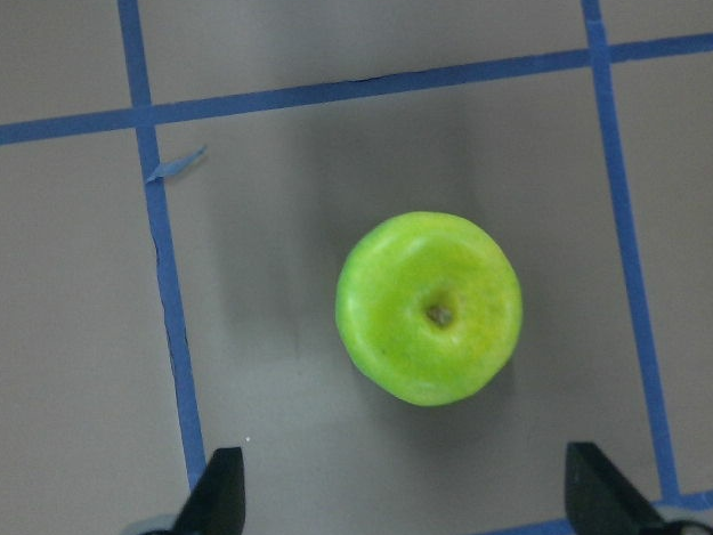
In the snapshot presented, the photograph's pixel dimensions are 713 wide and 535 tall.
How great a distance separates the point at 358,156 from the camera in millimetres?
271

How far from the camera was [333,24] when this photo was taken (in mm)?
270

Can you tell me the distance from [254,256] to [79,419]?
119 mm

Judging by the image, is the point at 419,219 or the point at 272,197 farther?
the point at 272,197

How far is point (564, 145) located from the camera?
27.5 cm

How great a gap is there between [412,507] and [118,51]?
27.4cm

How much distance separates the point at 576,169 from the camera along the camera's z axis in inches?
10.84

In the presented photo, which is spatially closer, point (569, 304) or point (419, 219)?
point (419, 219)

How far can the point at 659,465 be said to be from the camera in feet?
0.91

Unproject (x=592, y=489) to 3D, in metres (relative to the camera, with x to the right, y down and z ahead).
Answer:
(0.057, 0.054, 0.128)

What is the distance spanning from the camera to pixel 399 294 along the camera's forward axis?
0.703ft

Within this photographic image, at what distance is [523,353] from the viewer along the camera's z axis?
274 millimetres

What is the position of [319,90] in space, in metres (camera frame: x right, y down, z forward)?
(-0.019, -0.090, 0.270)

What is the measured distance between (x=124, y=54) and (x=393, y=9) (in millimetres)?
137

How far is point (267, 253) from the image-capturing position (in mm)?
269

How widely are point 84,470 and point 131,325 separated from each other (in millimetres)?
76

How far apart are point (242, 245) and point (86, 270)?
0.08 m

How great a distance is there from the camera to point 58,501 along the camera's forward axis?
26.3cm

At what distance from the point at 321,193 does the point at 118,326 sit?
0.12m

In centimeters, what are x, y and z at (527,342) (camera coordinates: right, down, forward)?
(8.9, 3.9, 27.4)
